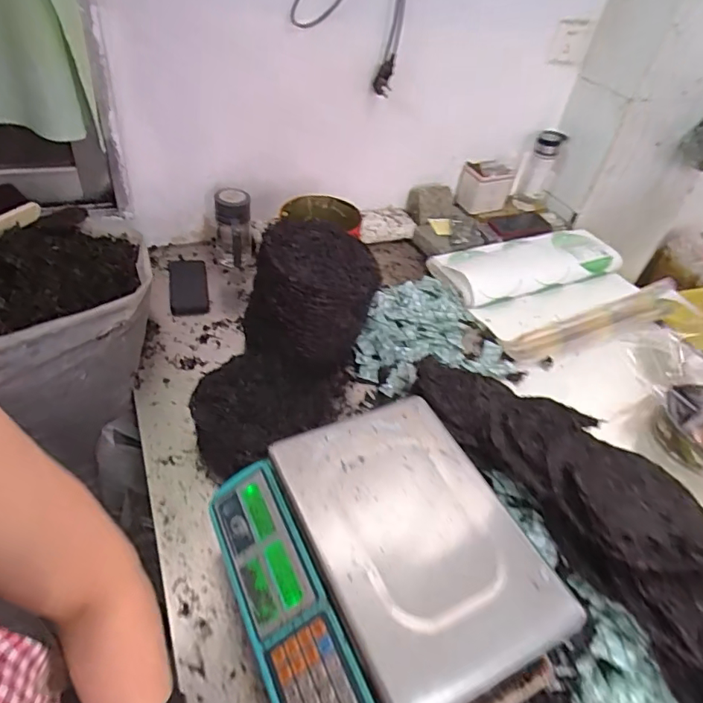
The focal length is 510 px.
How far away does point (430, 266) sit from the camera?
1.168 m

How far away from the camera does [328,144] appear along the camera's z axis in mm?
1262

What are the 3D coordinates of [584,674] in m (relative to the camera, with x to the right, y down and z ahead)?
(0.286, 0.395, 0.623)

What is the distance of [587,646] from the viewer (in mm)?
632

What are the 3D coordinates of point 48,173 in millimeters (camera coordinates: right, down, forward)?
(-617, -362, 1039)

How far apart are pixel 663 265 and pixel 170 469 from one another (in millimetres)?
1797

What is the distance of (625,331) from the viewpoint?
116.2cm

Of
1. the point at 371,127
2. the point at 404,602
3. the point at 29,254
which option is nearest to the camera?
the point at 404,602

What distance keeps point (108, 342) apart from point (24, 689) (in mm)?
644

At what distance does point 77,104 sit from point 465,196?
907mm

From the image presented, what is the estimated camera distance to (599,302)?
1088 millimetres

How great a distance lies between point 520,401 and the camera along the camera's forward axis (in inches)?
32.72

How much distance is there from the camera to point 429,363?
0.871 meters

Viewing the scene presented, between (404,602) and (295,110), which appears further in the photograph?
(295,110)

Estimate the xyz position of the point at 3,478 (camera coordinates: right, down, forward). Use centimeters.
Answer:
(-18.6, 6.8, 27.2)

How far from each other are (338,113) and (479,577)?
1.020 metres

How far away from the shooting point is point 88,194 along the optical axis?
1066mm

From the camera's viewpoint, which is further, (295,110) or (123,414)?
(295,110)

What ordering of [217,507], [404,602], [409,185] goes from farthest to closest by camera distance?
[409,185]
[217,507]
[404,602]

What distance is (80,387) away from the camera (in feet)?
2.553

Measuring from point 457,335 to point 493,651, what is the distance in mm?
621

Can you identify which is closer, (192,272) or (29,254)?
(29,254)

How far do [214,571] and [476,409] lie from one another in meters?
0.453
